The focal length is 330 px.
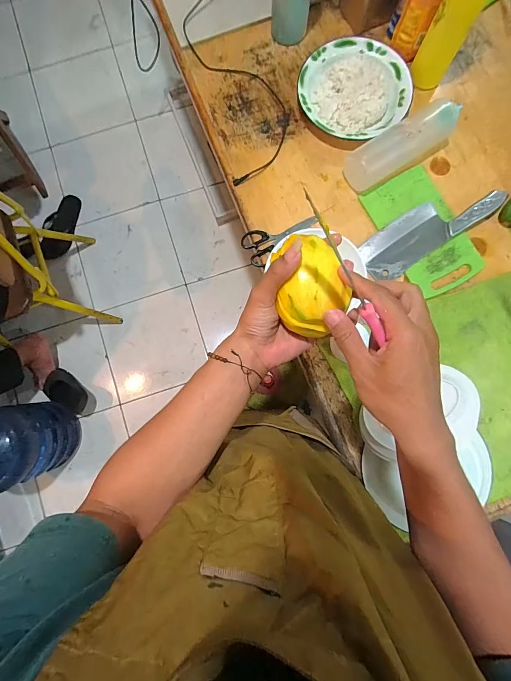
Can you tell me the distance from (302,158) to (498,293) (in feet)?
1.457

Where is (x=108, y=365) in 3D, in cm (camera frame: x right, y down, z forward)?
(-61.7, 10.4, 140.4)

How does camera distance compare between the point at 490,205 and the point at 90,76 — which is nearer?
the point at 490,205

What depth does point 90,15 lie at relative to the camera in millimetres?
1552

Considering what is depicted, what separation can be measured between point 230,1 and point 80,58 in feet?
4.202

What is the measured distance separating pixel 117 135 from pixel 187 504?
1704mm

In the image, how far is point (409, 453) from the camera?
0.280m

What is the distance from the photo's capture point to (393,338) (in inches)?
11.17

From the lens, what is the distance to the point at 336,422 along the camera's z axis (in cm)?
58.4

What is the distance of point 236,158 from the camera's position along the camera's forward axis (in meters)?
0.653

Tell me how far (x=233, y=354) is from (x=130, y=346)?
46.13 inches

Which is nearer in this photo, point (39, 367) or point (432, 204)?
point (432, 204)

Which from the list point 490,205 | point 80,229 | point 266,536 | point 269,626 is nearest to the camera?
point 269,626

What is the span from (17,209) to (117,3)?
1.297 meters

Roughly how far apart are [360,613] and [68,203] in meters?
1.728

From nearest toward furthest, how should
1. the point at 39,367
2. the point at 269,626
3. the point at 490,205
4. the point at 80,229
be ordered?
the point at 269,626
the point at 490,205
the point at 39,367
the point at 80,229

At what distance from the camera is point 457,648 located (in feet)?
0.716

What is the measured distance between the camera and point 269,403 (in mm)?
917

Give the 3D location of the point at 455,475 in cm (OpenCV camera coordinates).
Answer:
(17.0, 11.4, 28.3)

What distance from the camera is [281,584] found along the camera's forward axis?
0.234 meters

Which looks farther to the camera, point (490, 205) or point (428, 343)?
point (490, 205)

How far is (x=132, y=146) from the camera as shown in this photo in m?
1.499

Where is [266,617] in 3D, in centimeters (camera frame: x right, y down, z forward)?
(0.7, 17.2, 20.7)
